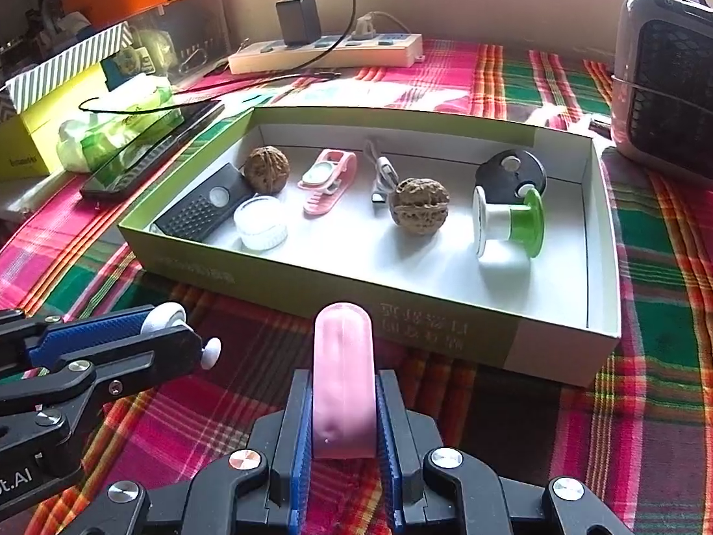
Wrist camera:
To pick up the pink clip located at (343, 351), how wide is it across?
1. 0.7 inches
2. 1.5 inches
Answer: 1
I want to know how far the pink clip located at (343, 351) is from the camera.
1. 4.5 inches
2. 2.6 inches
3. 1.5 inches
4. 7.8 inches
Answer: 1
